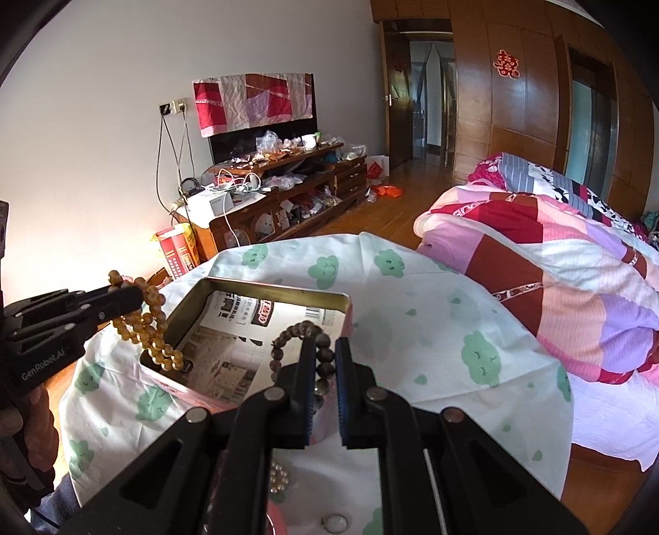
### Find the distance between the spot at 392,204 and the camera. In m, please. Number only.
2.023

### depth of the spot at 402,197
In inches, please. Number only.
85.5

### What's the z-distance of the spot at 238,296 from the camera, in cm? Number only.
31.8

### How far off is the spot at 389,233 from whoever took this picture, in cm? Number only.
164.7

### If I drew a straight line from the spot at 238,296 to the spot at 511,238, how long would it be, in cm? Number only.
66.3

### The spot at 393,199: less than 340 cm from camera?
Yes.

